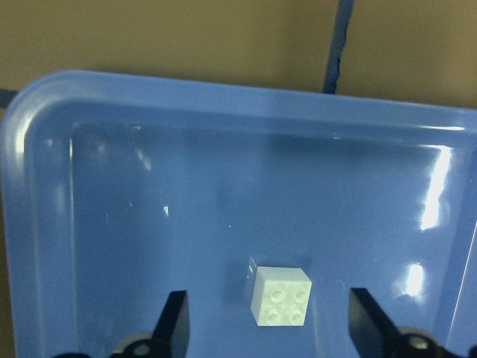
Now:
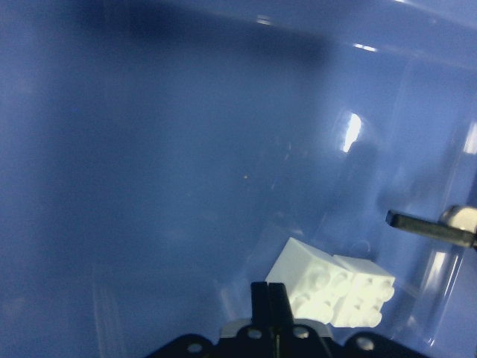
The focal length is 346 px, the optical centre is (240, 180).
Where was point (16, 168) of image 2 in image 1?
[89, 217]
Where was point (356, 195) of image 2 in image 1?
[325, 242]
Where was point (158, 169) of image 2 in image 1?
[169, 219]
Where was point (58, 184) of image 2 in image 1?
[110, 226]
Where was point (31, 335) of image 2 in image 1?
[91, 315]
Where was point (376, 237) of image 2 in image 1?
[350, 278]
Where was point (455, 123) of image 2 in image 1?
[420, 187]
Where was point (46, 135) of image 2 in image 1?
[105, 199]
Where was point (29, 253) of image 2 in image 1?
[93, 265]
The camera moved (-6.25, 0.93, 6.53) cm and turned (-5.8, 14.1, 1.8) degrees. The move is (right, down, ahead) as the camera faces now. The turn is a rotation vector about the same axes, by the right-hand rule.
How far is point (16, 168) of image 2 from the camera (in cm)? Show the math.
Match in image 1: (89, 217)
Lens distortion: small
Corrected for the turn = (89, 217) rotated by (5.8, -14.1, -1.8) degrees = (-25, 192)
Disparity in x = -25 - 16 = -41 px
Pixels from centre = -25 - 240 = -265 px
Depth = (focal length × move right - pixels from centre × move ahead) / disparity = (346 × (-6.25) - (-265) × 6.53) / (-41) = (-2162.5 - (-1730.45)) / (-41) = -432.05 / (-41) = 10.5 cm
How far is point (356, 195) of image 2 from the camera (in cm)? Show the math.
Match in image 1: (325, 242)
Lens distortion: small
Corrected for the turn = (325, 242) rotated by (5.8, -14.1, -1.8) degrees = (239, 204)
Disparity in x = 239 - 356 = -117 px
Pixels from centre = 239 - 240 = -1 px
Depth = (focal length × move right - pixels from centre × move ahead) / disparity = (346 × (-6.25) - (-1) × 6.53) / (-117) = (-2162.5 - (-6.53)) / (-117) = -2155.97 / (-117) = 18.4 cm
